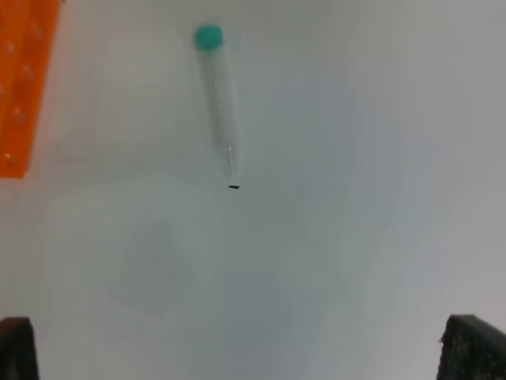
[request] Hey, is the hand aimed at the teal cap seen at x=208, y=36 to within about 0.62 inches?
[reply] No
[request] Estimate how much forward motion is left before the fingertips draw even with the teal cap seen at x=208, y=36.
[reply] 36.1 centimetres.
